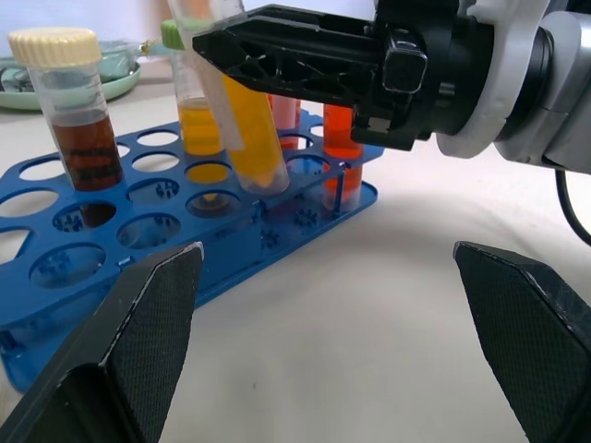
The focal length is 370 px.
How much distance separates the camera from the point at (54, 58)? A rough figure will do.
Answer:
around 16 cm
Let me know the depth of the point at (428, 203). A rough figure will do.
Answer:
around 28 cm
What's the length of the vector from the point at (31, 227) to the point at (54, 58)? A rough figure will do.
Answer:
around 8 cm
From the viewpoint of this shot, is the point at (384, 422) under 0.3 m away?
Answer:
yes
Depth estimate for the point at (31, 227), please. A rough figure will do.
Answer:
around 17 cm
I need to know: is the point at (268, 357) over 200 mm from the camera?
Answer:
no
